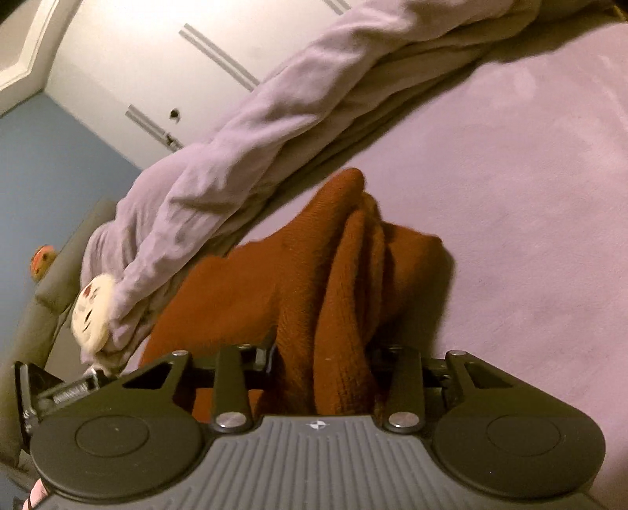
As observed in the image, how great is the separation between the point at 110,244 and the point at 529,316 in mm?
1078

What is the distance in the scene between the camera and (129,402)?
5.5cm

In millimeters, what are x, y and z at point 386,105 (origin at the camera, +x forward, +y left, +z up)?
(321, -85, 198)

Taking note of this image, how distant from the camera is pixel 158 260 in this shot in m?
0.55

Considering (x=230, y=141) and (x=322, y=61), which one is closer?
(x=322, y=61)

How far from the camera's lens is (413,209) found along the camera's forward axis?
0.22 m

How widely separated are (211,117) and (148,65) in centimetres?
70.4

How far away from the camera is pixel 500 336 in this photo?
11.7 cm

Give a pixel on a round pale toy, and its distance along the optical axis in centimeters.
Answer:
(92,314), 70.3 centimeters

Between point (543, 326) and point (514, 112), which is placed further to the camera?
point (514, 112)

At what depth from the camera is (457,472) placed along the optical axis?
1.49 inches

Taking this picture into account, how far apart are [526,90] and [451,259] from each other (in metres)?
0.18

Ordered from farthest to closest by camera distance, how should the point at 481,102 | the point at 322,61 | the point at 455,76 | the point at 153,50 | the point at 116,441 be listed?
the point at 153,50 > the point at 322,61 > the point at 455,76 > the point at 481,102 > the point at 116,441

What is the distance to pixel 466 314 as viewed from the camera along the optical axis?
13.9 centimetres

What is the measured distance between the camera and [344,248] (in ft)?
0.36

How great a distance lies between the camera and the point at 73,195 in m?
1.57

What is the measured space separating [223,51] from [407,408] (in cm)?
219.8

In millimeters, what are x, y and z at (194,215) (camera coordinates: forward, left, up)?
(495, 224, 89)
